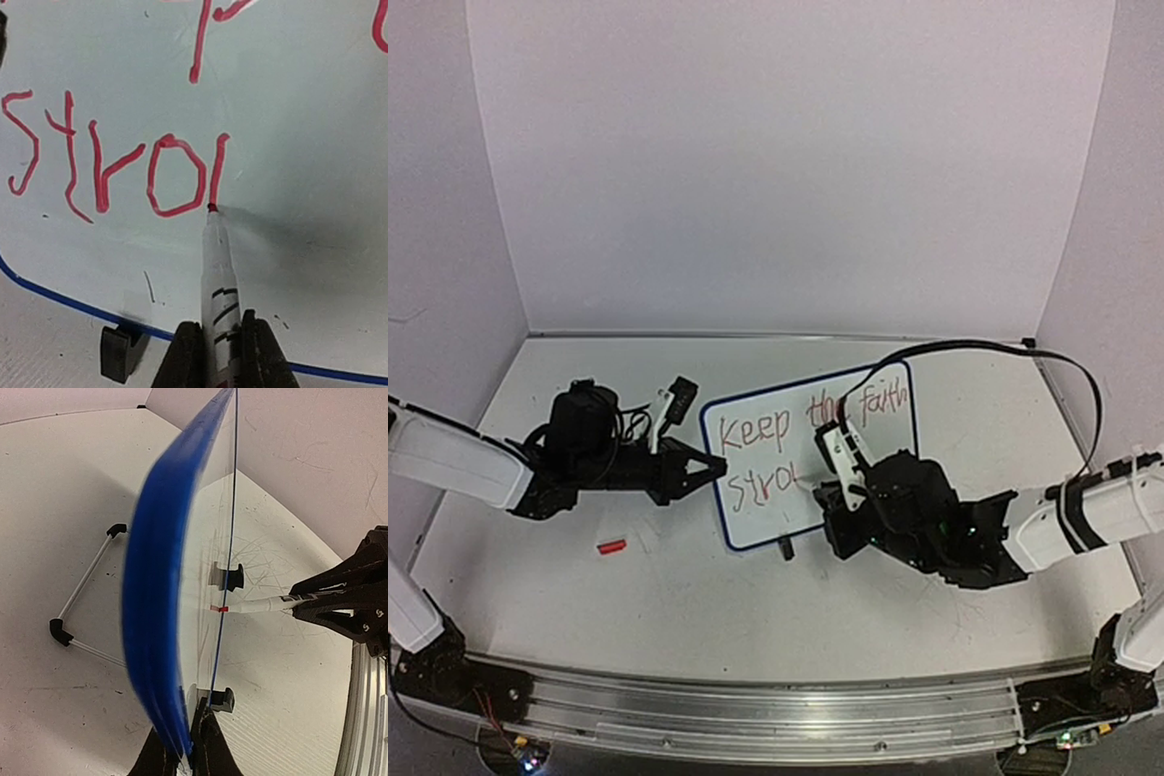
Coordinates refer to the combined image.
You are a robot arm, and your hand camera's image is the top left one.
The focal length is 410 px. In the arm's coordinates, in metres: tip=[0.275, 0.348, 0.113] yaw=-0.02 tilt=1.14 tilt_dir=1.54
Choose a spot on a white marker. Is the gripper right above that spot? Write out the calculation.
White marker: pixel (220, 274)
Where the gripper would land: (229, 341)
Offset right in the picture: about -0.002 m
Offset up in the picture: about 0.020 m
Picture right, in the arm's axes = (cos(yaw), sin(yaw)) = (cos(-0.02), sin(-0.02)) = (1.000, -0.020)
Picture up, in the arm's axes = (-sin(yaw), cos(yaw)) = (0.020, 1.000)
Move = offset right * picture right + offset up * picture up = -0.002 * (1.000, -0.020) + 0.020 * (0.020, 1.000) = (-0.002, 0.020) m
Goal = tip + move = (0.275, 0.348) + (-0.002, 0.020) = (0.273, 0.368) m
Length of the move = sqrt((-0.002)^2 + 0.020^2) = 0.02010 m
Lined up (within 0.02 m)? 0.02010 >= 0.02, so no
